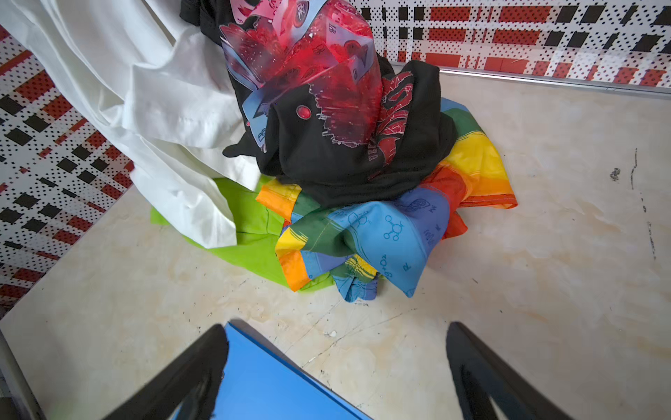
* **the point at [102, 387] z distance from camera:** 11 in
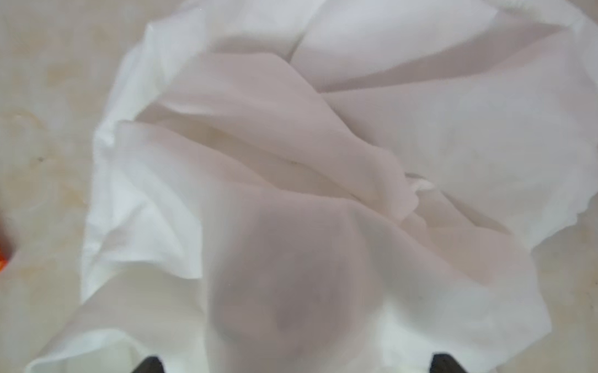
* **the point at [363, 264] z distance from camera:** 5 in
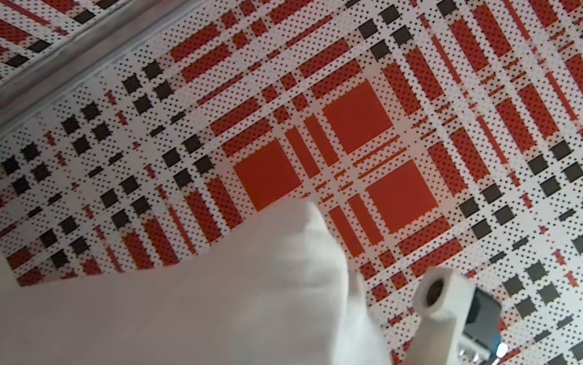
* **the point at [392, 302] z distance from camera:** 22 in
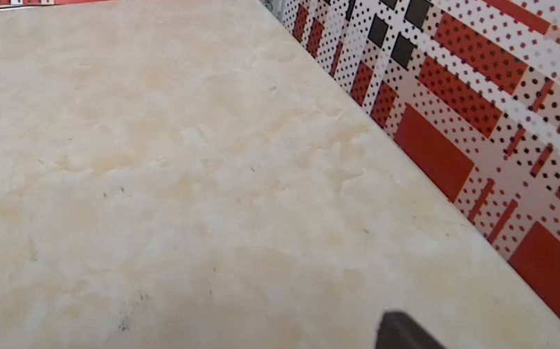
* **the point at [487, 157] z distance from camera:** 14 in
